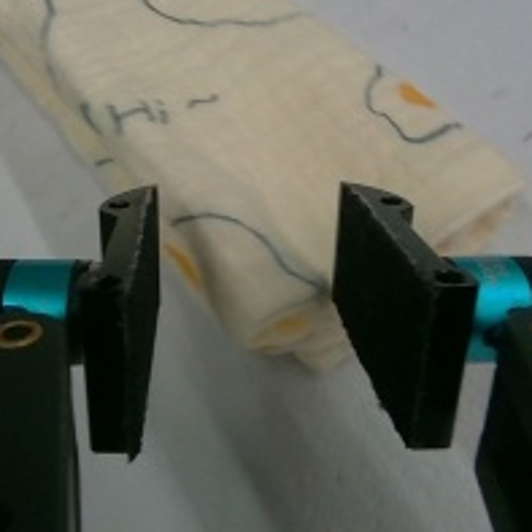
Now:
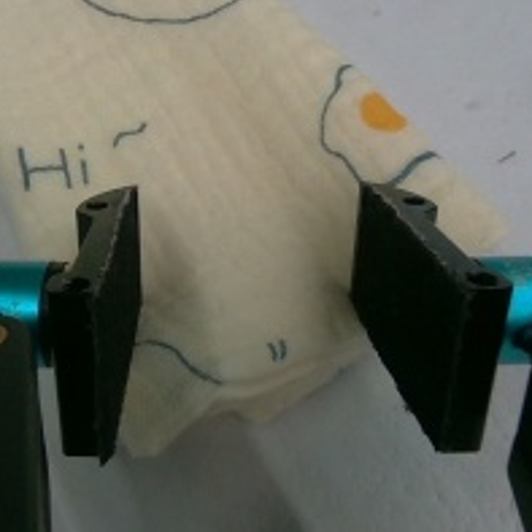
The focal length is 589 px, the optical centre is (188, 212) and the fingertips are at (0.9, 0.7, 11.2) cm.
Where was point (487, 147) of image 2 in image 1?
[513, 128]
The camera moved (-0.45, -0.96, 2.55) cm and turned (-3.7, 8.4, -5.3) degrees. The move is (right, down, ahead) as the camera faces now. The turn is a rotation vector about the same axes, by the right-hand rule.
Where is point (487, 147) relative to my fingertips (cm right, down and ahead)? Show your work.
Match in image 1: (513, 128)
Lens distortion: small
With the camera's turn undone = (513, 128) rotated by (3.7, -8.4, 5.3) degrees = (418, 121)
Disparity in x = 418 − 487 = -69 px
Pixels from centre = 418 − 188 = 230 px
Depth = (focal length × move right − pixels from centre × move ahead) ÷ disparity = (589 × (-0.45) − 230 × 2.55) ÷ (-69) = (-265.05 − 586.5) ÷ (-69) = -851.55 ÷ (-69) = 12.3 cm
Right of the camera = (x − centre x) × depth ÷ focal length = (487 − 188) × 12.3 ÷ 589 = 6.2 cm
Down from the camera = (y − centre y) × depth ÷ focal length = (147 − 212) × 12.3 ÷ 589 = -1.4 cm
From the fingertips = (right, down, depth) − fingertips = (6.2, -1.4, 12.3) − (0.9, 0.7, 11.2) = (5.3, -2.1, 1.1) cm
Between the fingers? no
